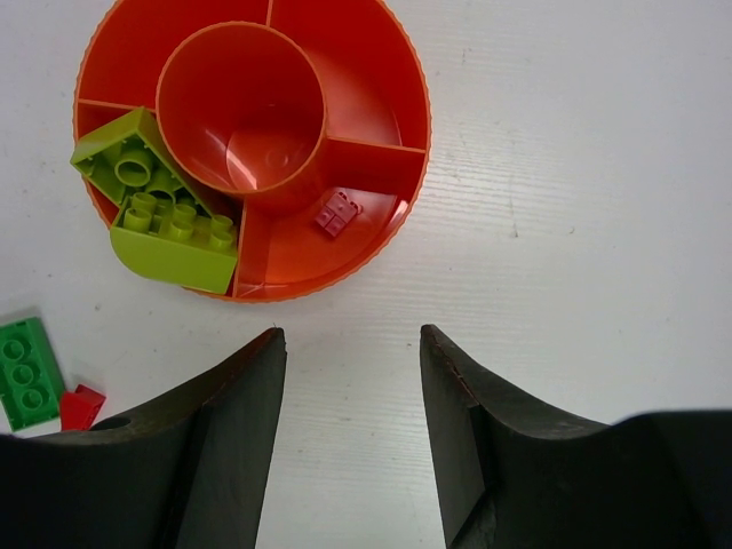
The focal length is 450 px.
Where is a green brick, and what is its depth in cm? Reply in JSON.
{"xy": [31, 382], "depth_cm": 27.1}
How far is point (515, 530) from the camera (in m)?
0.061
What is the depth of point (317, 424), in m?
0.293
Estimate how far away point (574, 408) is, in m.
0.302
